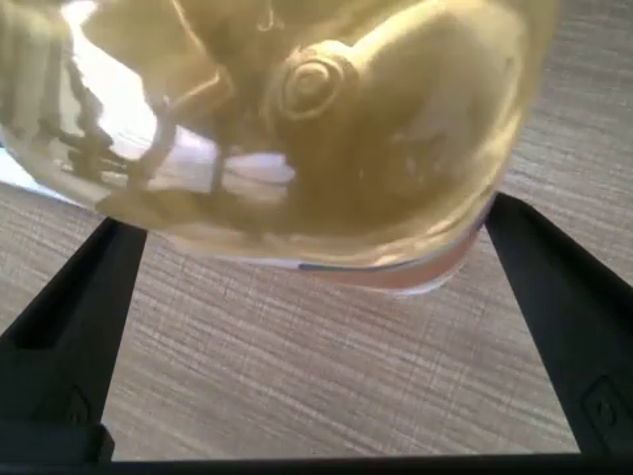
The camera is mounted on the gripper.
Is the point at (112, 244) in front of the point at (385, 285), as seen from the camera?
Yes
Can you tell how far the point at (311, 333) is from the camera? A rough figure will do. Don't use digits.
One hundred sixty-seven millimetres
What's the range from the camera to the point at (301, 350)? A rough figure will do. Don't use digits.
One hundred sixty-seven millimetres
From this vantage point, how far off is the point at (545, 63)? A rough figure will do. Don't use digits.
One hundred sixty-one millimetres
